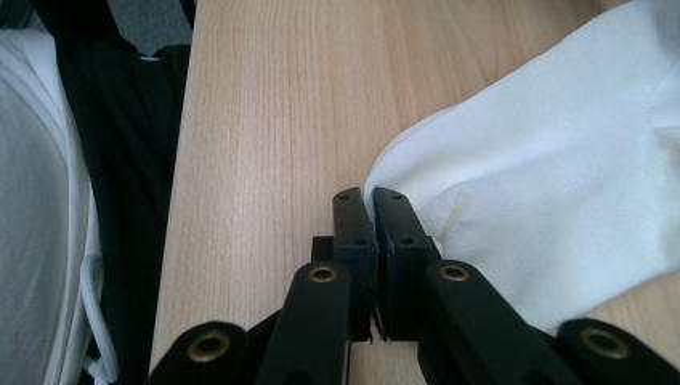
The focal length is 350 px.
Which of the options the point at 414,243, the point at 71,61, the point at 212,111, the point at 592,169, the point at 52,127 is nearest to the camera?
the point at 414,243

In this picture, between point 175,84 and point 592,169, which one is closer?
point 592,169

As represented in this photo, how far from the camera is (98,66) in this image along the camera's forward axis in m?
0.204

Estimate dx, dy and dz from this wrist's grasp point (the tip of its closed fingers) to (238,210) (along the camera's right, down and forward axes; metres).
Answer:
(-0.043, 0.000, 0.007)

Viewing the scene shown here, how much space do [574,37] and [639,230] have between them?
0.282 feet

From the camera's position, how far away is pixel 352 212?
8.8 cm

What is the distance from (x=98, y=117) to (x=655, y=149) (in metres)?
0.243

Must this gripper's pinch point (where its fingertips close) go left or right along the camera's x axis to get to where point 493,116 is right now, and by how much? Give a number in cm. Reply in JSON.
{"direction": "right", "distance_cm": 4.5}

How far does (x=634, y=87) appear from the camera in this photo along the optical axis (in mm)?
132

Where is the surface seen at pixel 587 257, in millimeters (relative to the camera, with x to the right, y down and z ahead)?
(69, 18, 96)

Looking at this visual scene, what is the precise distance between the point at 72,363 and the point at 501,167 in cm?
17.8

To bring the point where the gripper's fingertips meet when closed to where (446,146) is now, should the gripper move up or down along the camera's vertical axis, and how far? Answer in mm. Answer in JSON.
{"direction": "up", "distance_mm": 21}

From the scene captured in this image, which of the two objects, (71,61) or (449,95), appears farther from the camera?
(71,61)

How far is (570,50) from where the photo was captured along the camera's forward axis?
139 millimetres

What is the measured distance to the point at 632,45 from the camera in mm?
136

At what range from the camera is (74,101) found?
0.580 feet

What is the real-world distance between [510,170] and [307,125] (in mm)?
73

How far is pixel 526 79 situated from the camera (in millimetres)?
133

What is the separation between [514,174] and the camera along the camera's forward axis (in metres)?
0.108

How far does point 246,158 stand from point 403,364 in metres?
0.086

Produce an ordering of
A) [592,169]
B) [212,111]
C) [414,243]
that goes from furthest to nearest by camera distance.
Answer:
1. [212,111]
2. [592,169]
3. [414,243]

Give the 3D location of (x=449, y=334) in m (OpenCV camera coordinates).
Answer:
(0.019, 0.024, 0.059)

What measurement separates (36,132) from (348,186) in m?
0.149

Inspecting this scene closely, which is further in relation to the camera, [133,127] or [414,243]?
[133,127]

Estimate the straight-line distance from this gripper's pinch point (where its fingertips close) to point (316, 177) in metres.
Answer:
0.024

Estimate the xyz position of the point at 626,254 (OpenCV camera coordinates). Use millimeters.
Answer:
(81, 18, 97)

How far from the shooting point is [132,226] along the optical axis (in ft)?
0.538
